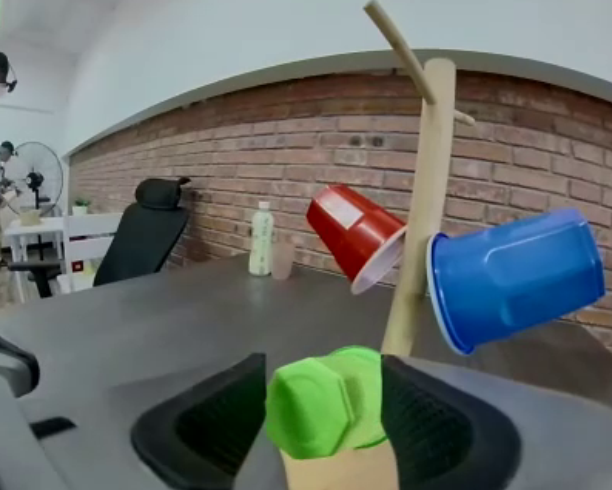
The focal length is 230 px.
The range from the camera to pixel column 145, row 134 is 51.7 in.
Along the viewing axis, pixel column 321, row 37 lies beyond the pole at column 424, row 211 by 16.9 in.
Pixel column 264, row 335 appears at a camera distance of 15.4 in.
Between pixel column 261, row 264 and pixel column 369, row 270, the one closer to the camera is pixel column 369, row 270.
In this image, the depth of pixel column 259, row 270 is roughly 27.1 in.
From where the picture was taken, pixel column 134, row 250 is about 35.9 in away.
